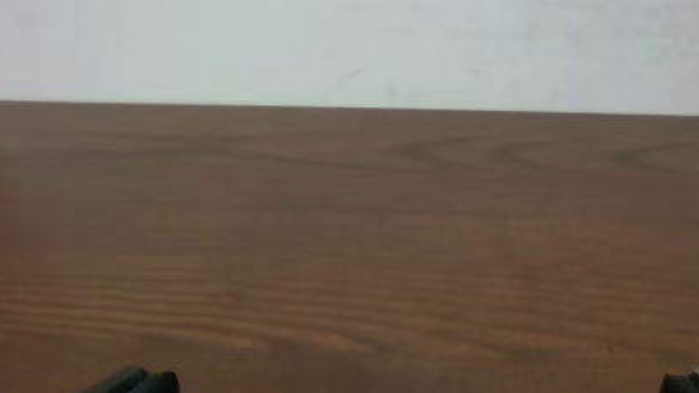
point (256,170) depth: 0.515 m
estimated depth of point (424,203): 0.452 m
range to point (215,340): 0.339 m
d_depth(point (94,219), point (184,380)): 0.148 m
